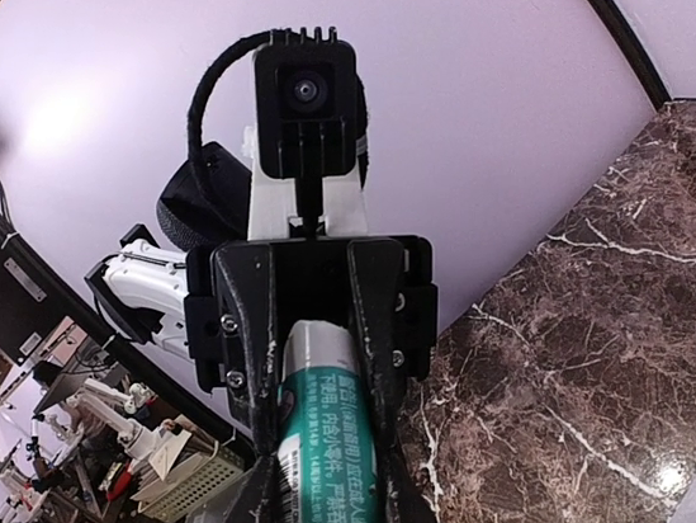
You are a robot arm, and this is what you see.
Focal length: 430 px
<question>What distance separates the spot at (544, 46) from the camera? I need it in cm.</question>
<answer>60.0 cm</answer>
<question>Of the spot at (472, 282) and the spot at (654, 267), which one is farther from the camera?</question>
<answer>The spot at (472, 282)</answer>
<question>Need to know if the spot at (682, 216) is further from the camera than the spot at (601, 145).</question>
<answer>No</answer>
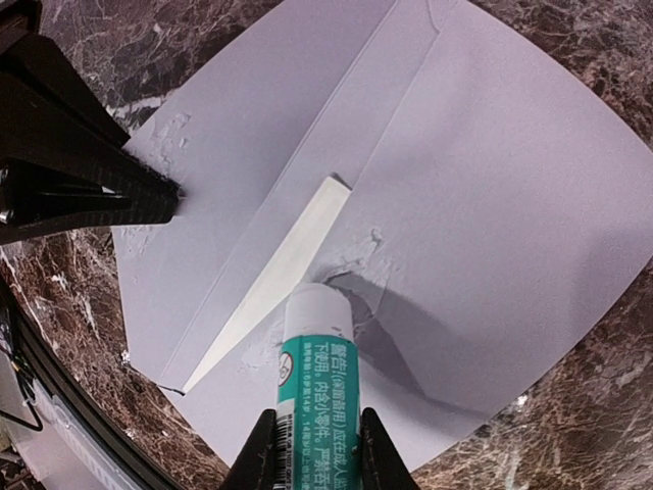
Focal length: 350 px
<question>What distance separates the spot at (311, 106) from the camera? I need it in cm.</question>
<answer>11.0 cm</answer>
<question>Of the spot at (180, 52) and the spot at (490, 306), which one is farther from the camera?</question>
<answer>The spot at (180, 52)</answer>
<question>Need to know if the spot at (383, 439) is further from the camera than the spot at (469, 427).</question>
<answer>No</answer>
